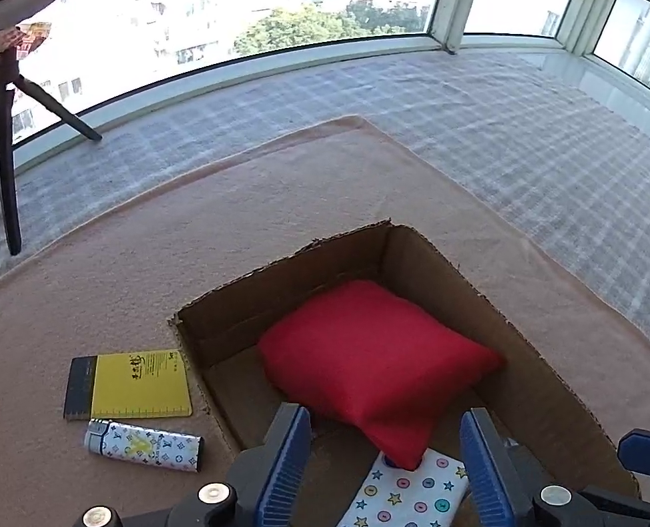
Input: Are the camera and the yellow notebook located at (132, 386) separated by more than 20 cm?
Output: yes
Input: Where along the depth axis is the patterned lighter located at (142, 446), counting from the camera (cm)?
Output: ~23.6 cm
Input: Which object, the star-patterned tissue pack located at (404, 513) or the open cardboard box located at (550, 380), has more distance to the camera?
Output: the open cardboard box
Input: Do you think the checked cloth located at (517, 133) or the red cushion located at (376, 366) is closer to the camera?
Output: the red cushion
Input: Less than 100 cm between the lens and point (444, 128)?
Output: yes
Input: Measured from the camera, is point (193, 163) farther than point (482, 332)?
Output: yes
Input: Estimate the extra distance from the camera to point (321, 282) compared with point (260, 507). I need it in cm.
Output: ~22.6 cm
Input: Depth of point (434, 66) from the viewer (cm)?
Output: ~73.1 cm
